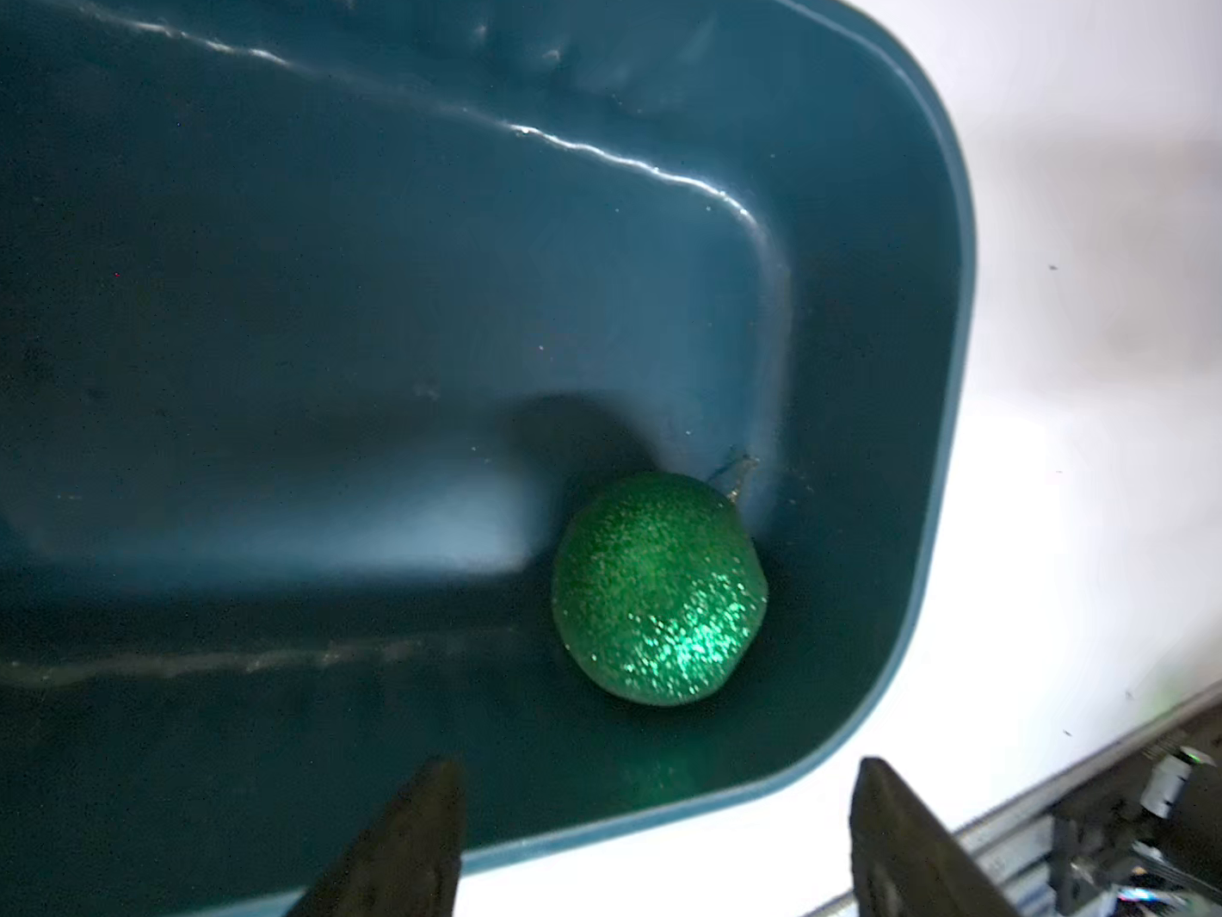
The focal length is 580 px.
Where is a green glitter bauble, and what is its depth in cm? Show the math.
Pixel: (657, 580)
Opposite edges: (597, 683), (716, 493)
Size in pixels = sqrt((716 - 597)^2 + (683 - 493)^2) = 224 px
True size ≈ 5.5 cm
Depth = focal length * true size / size in pixels = 580 * 5.5 / 224 = 14.2 cm
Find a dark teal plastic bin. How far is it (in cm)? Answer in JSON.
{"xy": [318, 254], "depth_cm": 13.8}
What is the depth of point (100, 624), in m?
0.131
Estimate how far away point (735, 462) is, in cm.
19.4
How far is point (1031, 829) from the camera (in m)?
0.313
